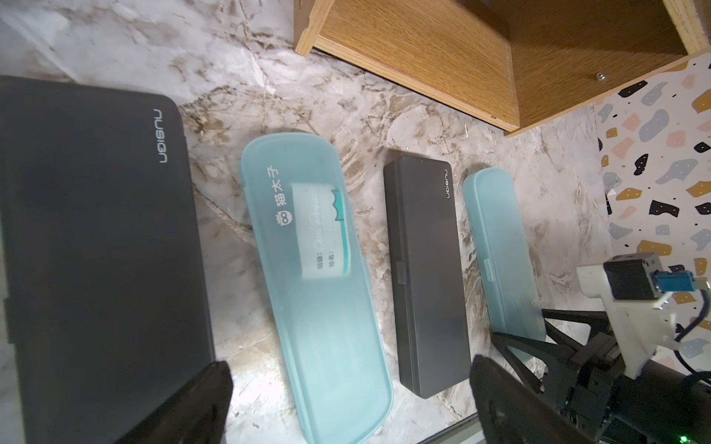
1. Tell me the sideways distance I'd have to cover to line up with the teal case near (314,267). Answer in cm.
It's 2.5 cm left.
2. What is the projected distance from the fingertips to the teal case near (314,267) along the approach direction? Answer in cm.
The teal case near (314,267): 8.2 cm.
